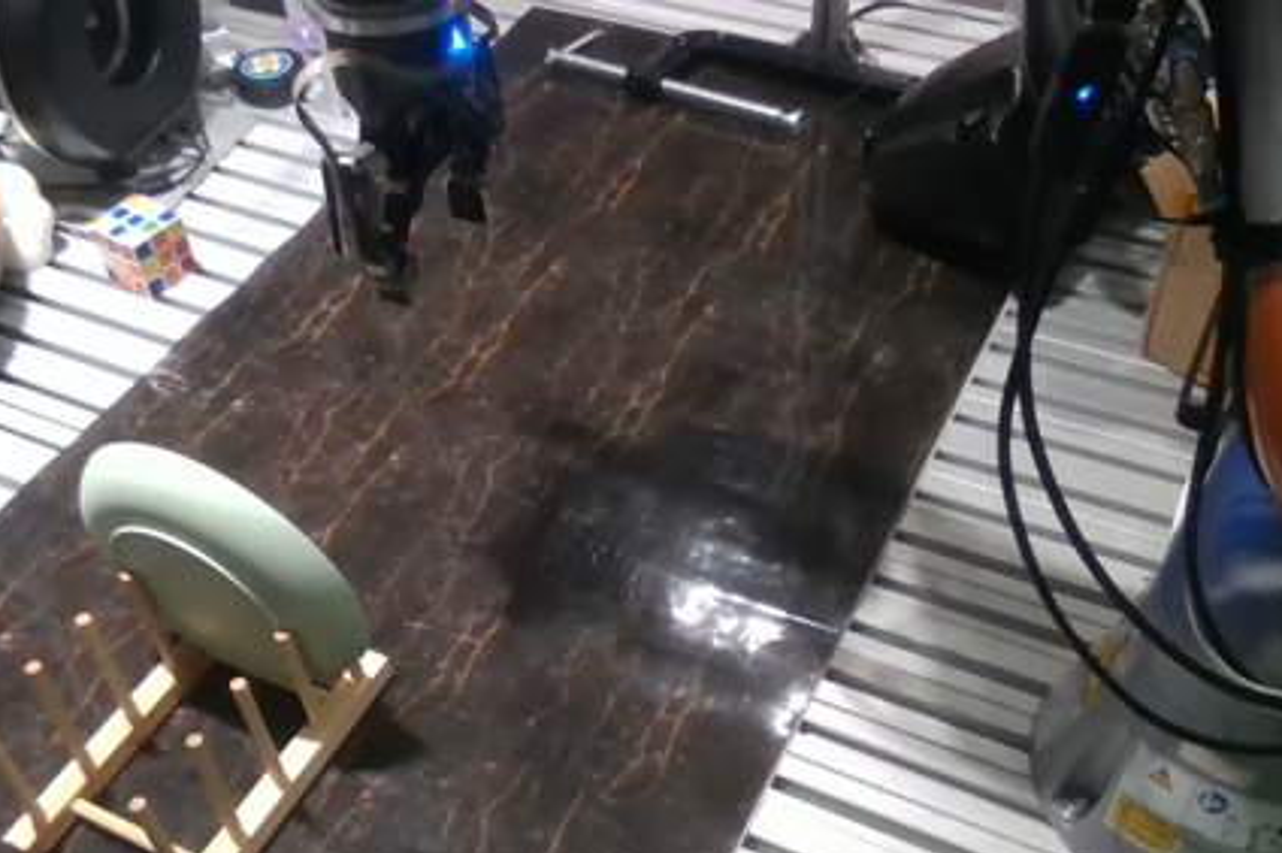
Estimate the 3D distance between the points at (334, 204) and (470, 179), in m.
0.124
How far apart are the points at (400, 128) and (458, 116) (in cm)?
4.4
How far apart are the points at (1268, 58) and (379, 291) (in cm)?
47.7
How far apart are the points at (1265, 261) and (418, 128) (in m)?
0.439
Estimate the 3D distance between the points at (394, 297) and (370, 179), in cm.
8.5
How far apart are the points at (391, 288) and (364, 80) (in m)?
0.120
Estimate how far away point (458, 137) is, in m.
0.780
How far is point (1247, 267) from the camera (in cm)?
51.0
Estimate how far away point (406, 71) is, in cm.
70.1
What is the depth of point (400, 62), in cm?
69.7
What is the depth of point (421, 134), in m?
0.747
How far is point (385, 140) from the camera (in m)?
0.729
